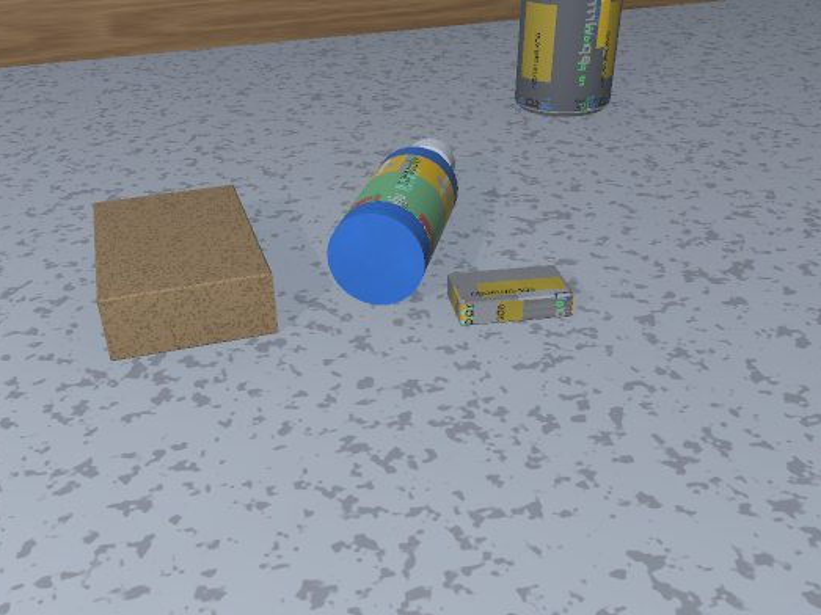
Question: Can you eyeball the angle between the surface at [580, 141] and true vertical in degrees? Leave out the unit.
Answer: 90

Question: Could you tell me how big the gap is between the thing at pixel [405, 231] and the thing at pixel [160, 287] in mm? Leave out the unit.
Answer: 30

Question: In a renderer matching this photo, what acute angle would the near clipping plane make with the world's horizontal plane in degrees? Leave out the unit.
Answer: 61

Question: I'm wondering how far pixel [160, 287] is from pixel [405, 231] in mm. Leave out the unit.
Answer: 112

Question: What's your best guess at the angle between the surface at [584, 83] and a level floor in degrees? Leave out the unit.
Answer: 90

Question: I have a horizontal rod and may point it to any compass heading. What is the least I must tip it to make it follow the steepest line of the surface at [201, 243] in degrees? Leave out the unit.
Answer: 0

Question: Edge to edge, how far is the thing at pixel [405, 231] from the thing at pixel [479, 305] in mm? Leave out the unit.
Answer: 10

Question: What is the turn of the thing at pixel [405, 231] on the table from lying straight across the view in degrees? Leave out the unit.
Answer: 78

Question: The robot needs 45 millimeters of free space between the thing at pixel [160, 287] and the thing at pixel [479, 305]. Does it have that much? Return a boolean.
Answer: True

